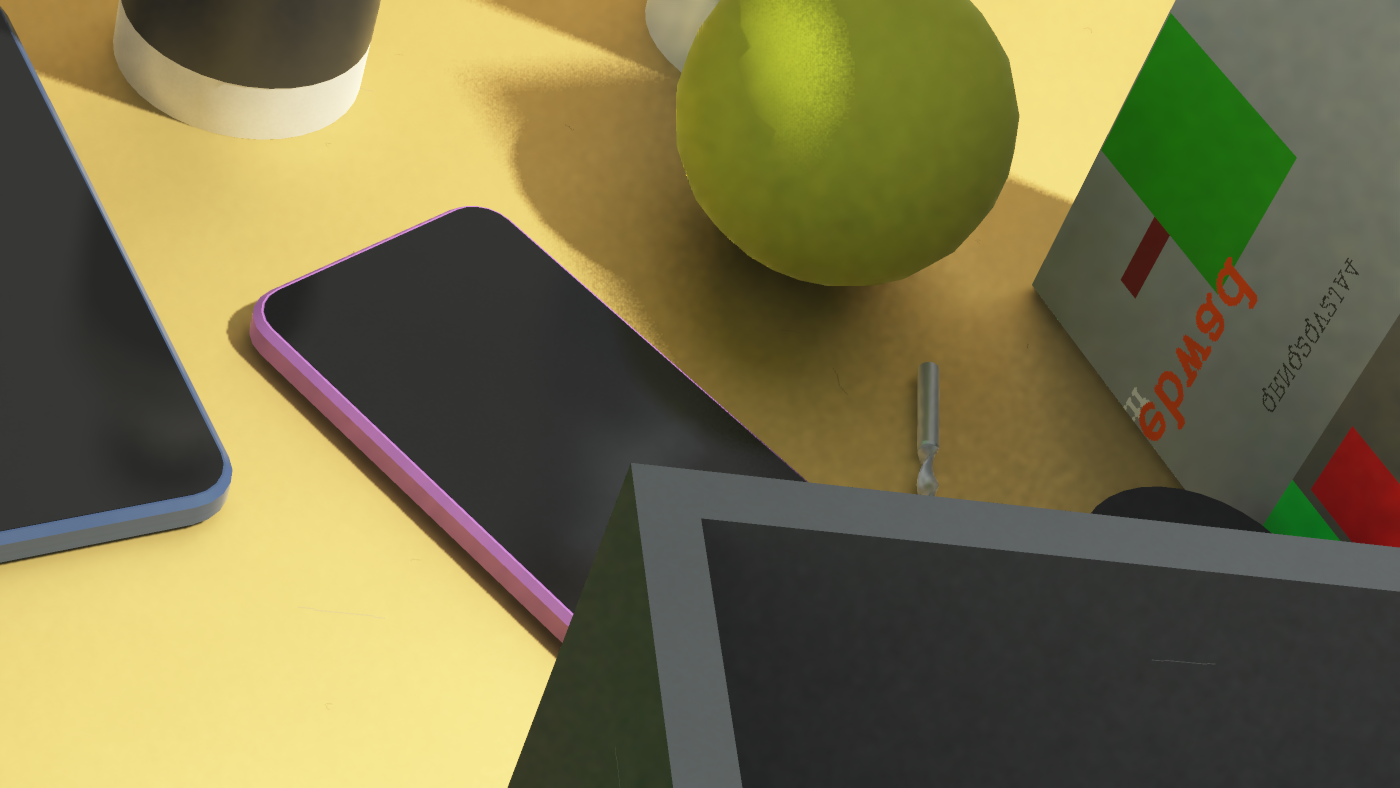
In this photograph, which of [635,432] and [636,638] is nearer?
[636,638]

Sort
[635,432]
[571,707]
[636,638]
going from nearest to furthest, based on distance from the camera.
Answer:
1. [636,638]
2. [571,707]
3. [635,432]

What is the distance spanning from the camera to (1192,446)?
565 millimetres

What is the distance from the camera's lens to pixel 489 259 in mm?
547

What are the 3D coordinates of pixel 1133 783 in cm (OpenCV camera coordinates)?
(7.1, 6.4, 41.0)

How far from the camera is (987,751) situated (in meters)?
0.398

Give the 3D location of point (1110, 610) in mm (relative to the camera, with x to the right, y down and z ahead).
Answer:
(62, 33, 376)

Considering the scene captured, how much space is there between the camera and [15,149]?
529 mm

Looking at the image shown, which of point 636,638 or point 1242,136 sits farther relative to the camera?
point 1242,136

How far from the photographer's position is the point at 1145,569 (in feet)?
1.213

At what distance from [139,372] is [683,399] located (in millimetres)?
115

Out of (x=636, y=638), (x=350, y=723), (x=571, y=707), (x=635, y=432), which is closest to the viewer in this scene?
(x=636, y=638)

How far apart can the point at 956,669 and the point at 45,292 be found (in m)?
0.219

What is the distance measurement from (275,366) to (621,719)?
195mm

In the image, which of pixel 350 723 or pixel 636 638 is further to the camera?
pixel 350 723

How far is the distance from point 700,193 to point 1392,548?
21.8 centimetres

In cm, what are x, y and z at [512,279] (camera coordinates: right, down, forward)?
(-4.1, -2.5, 54.5)

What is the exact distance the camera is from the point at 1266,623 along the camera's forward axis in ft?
1.255

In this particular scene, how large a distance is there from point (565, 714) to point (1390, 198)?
0.733 feet

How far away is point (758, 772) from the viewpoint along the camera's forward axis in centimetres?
39.5

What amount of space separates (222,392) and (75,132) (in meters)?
0.083

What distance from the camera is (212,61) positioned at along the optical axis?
1.806 ft

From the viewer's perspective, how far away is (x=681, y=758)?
31.9cm
